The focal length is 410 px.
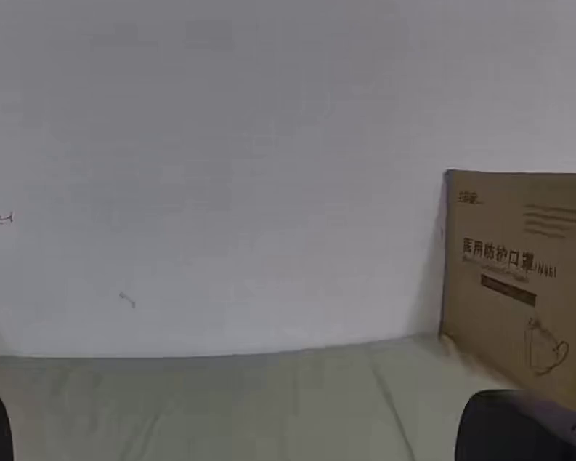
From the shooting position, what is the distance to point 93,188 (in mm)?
967

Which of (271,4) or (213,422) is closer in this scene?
(213,422)

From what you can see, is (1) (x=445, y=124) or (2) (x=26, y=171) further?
(1) (x=445, y=124)

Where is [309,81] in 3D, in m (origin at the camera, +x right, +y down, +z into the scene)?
(0.065, -0.396, 1.061)

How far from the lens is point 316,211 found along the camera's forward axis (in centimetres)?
111.1

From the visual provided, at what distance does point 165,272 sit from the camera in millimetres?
1038

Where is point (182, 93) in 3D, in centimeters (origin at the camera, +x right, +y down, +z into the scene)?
(-26.4, -35.0, 98.8)

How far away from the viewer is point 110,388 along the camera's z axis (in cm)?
85.5

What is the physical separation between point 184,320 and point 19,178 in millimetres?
583

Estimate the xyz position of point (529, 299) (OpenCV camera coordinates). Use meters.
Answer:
(0.566, 0.164, 0.861)

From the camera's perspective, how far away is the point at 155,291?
3.405 ft

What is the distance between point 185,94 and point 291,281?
56.9 cm

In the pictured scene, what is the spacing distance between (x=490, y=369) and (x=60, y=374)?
1080 millimetres

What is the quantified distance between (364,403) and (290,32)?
93.4cm

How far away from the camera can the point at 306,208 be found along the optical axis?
110.4 cm

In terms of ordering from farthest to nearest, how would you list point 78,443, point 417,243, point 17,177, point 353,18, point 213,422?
point 417,243, point 353,18, point 17,177, point 213,422, point 78,443

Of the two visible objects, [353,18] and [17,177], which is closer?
[17,177]

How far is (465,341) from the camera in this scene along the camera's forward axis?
1.112 metres

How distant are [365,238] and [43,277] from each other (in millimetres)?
890

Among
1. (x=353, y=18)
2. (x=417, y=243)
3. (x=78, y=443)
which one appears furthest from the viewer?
(x=417, y=243)

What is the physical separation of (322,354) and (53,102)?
98.4 centimetres

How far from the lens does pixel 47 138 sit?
0.921m

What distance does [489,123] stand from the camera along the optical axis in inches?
47.40
